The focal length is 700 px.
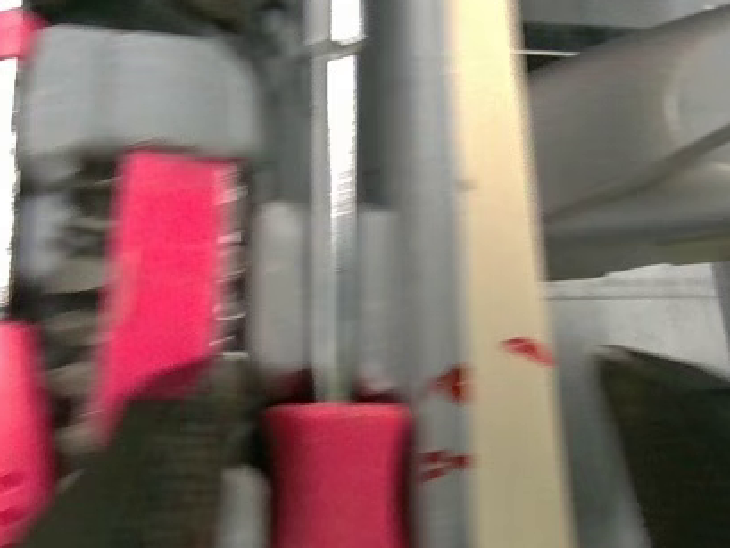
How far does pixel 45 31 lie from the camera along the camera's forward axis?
11.0cm

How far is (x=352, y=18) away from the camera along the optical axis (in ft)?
0.400

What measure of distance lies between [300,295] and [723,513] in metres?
0.065

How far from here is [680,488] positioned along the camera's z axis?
0.080 m

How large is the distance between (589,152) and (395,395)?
0.195 m

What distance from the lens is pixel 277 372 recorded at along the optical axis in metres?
0.106

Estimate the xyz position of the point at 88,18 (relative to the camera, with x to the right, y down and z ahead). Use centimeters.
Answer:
(-4.6, -4.3, 11.8)

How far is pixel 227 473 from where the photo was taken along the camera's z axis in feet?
0.323

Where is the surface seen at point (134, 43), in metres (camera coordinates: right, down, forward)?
(-0.036, -0.036, 0.112)

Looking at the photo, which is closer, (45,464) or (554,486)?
(45,464)

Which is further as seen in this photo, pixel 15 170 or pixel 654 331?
pixel 654 331

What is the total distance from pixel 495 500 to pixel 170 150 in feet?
0.264

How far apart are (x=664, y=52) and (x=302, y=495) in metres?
0.229

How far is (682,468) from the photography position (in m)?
0.079

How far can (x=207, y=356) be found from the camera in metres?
0.101

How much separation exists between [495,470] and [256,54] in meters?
0.084

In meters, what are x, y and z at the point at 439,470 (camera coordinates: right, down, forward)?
(0.011, 0.029, 0.103)

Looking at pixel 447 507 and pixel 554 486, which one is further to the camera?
pixel 554 486

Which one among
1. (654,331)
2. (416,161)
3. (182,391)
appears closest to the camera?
(182,391)

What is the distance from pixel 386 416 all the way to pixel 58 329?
5.0cm

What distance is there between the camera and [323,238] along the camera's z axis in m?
0.114

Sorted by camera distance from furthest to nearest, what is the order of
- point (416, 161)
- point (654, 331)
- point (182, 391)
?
point (654, 331), point (416, 161), point (182, 391)

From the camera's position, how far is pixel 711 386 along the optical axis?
84 mm
